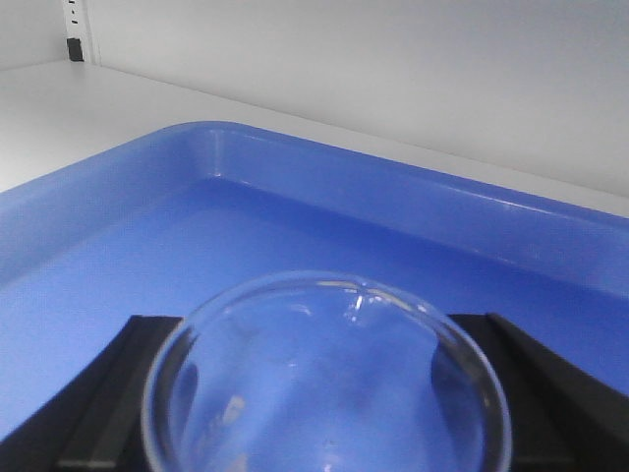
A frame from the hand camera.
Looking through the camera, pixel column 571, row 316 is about 227 millimeters away.
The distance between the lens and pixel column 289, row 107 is 456 millimeters.
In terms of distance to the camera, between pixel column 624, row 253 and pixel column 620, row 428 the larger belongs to pixel column 624, row 253.
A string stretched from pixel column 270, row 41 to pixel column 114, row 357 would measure 391 millimeters.
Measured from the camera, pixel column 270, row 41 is 438 millimeters away.
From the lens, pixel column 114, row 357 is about 95 millimeters away.
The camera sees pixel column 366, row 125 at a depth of 428 millimeters.
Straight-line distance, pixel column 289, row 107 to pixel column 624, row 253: 304 millimeters.
